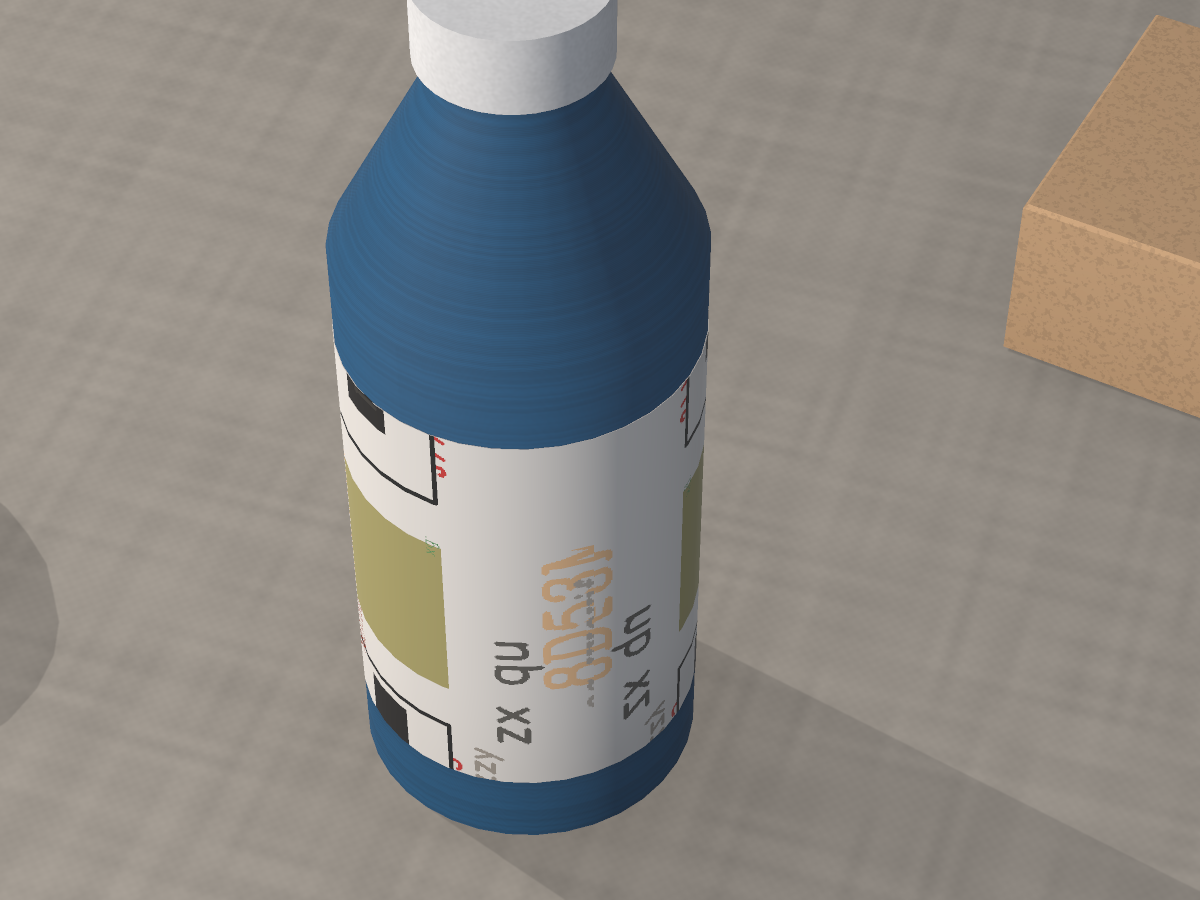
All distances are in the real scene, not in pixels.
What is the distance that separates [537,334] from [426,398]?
0.85 inches

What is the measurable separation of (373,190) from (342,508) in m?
0.140

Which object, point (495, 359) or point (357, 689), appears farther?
point (357, 689)

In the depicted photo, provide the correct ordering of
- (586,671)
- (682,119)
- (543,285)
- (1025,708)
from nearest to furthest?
(543,285) → (586,671) → (1025,708) → (682,119)

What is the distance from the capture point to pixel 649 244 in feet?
1.371

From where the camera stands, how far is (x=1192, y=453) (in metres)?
0.560

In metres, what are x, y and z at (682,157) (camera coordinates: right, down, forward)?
(0.018, -0.065, 0.624)

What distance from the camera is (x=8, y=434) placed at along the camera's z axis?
1.850ft

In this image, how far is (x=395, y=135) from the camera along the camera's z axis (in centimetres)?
41.7

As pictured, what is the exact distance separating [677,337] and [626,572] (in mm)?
46

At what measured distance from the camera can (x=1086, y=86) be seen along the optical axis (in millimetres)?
642

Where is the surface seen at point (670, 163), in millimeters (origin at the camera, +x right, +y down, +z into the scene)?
(11, -44, 429)

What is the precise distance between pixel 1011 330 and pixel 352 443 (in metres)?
0.179

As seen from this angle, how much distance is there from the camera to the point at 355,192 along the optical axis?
16.82 inches

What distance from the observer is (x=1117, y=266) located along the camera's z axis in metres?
0.551

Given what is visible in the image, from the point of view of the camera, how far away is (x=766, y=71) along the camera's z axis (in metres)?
0.645

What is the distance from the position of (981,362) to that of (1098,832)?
0.119 meters

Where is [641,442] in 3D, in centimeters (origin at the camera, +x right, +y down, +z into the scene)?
(0.6, -0.1, 43.4)

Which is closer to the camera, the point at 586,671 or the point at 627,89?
the point at 586,671

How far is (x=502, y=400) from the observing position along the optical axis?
419 millimetres

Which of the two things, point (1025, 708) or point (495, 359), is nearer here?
point (495, 359)

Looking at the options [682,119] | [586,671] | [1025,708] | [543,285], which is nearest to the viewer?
[543,285]

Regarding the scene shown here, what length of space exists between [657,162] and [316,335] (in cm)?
17.6
